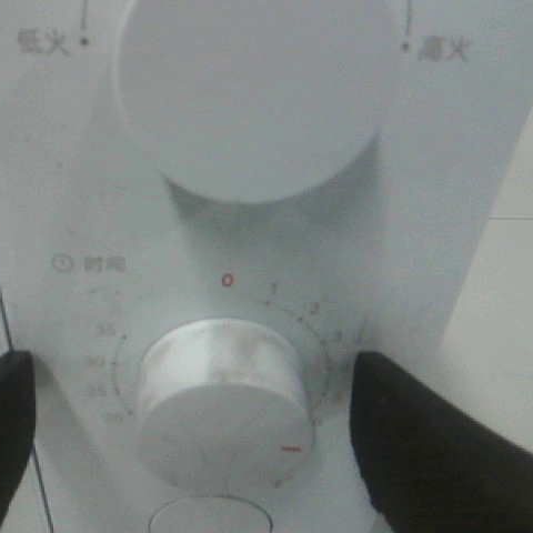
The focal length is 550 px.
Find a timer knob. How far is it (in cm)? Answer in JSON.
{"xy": [218, 401], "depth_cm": 10.6}
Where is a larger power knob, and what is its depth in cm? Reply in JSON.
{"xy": [257, 93], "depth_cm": 7.2}
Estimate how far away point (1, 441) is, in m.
0.099
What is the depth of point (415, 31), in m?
0.084
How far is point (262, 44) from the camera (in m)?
0.069
